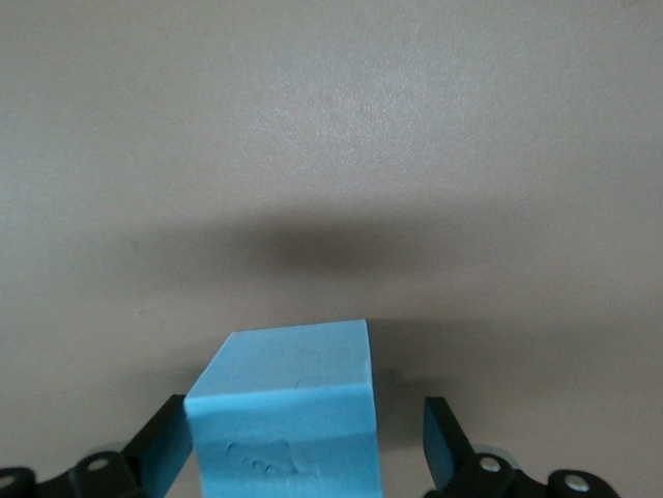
> How far from the tips of my gripper is the light blue block @ (280,409) in centimetres? Roughly is fine. Say it as you would aloud.
Four centimetres
